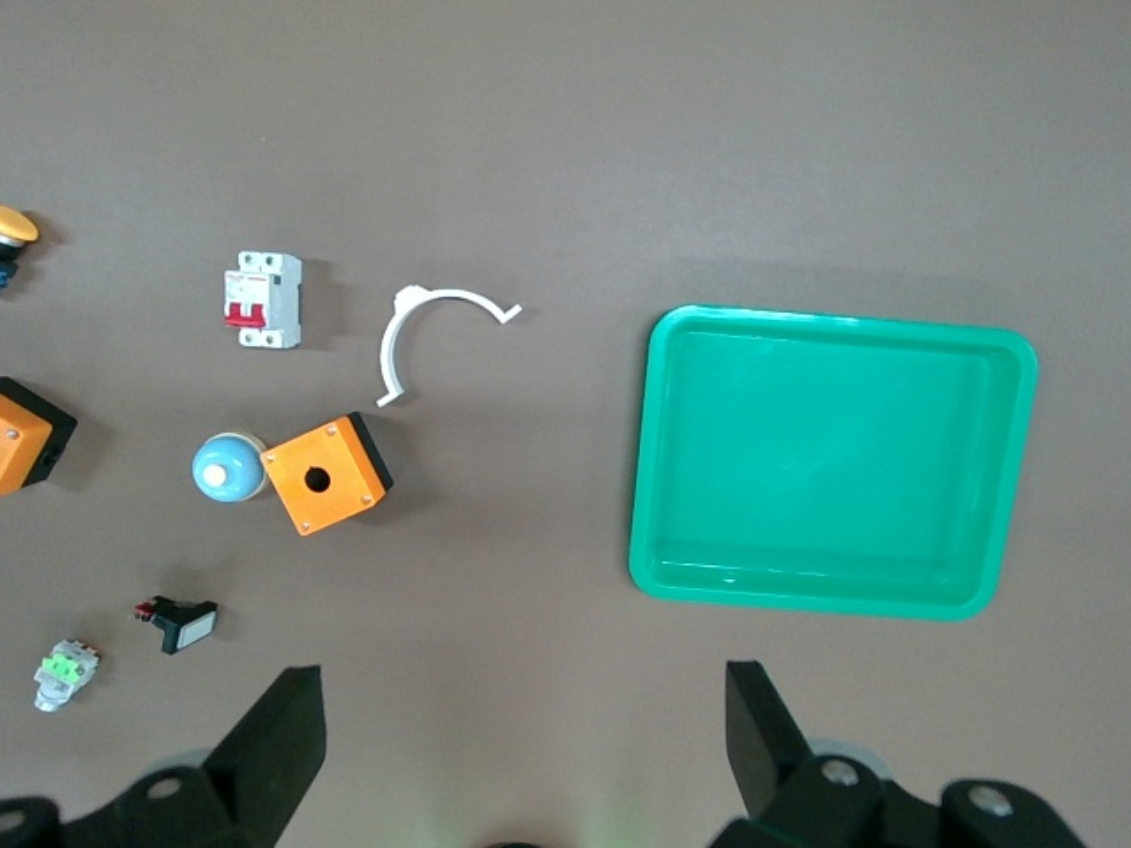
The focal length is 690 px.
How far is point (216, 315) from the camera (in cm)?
60.7
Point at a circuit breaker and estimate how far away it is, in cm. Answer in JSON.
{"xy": [262, 302], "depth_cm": 54.1}
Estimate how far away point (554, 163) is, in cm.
57.8
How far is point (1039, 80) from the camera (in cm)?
55.9
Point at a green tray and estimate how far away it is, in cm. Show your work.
Position in the image: (831, 460)
Opposite edges: (638, 448), (1017, 479)
Apparent size = sqrt((1017 - 638)^2 + (479 - 448)^2) = 380 px
Actual size ≈ 32.8 cm
Distance = focal length * actual size / apparent size = 690 * 32.8 / 380 = 59.6 cm
